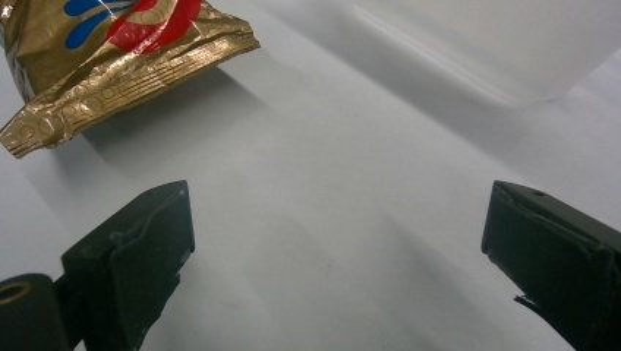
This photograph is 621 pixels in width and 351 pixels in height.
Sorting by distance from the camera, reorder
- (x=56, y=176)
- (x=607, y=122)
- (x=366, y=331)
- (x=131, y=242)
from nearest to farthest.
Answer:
(x=131, y=242) → (x=366, y=331) → (x=56, y=176) → (x=607, y=122)

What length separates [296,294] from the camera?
0.388 feet

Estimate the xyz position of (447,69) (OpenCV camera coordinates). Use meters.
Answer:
(0.075, -0.058, 0.173)

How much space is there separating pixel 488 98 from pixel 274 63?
114 millimetres

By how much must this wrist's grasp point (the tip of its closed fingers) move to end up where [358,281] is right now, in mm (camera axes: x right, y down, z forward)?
(10, 34, 9)

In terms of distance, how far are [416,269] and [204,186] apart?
0.308 ft

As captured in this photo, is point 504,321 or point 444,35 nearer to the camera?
point 504,321

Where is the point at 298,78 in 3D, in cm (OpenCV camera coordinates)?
(-0.6, -5.1, 16.8)

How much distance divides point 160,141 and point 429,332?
138mm

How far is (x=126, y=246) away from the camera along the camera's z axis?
61 millimetres

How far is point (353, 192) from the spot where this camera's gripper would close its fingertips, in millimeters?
28

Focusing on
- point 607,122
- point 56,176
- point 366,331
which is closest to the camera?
point 366,331

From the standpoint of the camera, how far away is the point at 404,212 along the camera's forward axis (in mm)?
135

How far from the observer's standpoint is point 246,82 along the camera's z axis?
166 millimetres

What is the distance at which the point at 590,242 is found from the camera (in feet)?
0.199

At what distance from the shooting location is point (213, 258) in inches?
4.87

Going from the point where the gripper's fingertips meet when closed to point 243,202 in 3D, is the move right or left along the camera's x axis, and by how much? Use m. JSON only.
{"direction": "left", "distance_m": 0.037}

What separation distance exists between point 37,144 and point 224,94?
79mm

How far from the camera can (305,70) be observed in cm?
17.0

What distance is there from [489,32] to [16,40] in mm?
220

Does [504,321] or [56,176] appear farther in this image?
[56,176]

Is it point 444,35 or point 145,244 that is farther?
point 444,35

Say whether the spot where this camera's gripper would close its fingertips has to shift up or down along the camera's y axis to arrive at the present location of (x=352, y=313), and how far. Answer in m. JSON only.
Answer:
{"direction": "down", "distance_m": 0.044}

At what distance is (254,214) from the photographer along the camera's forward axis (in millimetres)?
132

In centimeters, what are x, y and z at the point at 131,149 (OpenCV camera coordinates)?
(-8.2, -1.2, 14.5)

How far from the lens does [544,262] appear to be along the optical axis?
70 millimetres

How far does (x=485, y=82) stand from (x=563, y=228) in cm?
12.7
